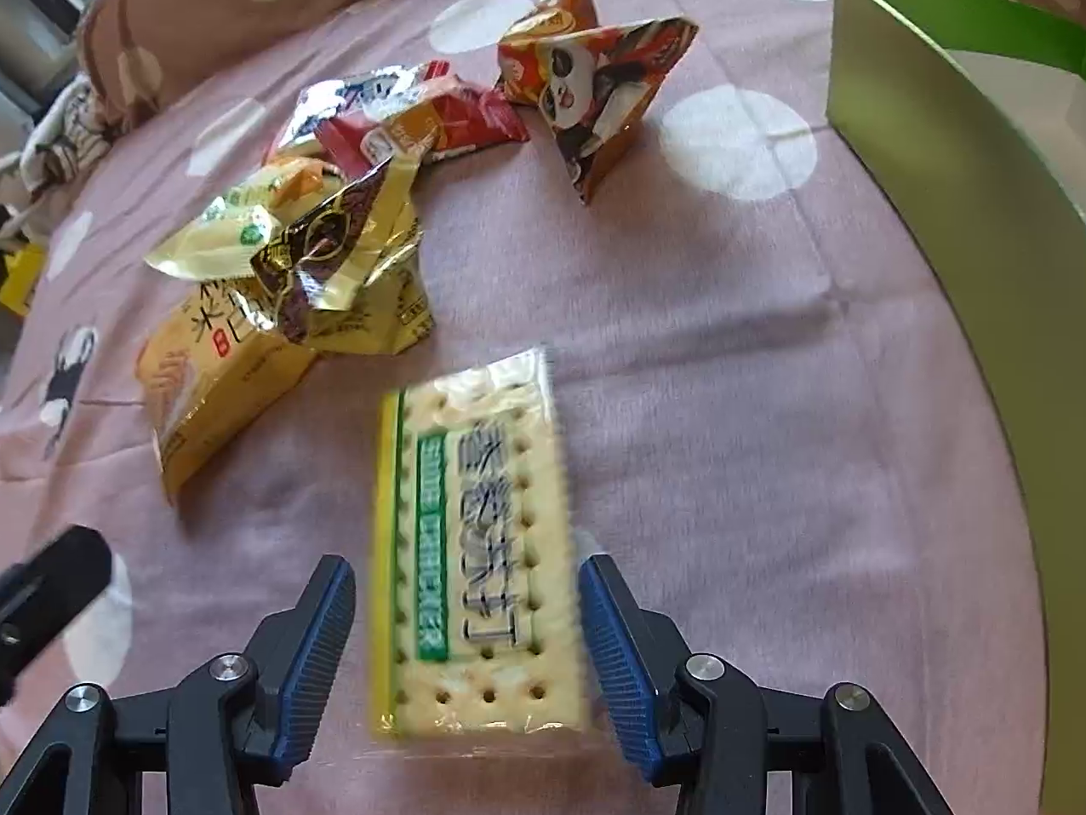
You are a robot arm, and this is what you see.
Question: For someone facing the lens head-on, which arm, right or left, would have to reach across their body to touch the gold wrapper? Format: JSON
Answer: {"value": "left"}

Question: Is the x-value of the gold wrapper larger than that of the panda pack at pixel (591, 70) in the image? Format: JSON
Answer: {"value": "no"}

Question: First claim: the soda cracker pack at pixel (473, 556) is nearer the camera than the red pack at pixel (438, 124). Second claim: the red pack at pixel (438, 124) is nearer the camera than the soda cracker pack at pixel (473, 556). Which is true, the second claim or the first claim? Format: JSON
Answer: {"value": "the first claim"}

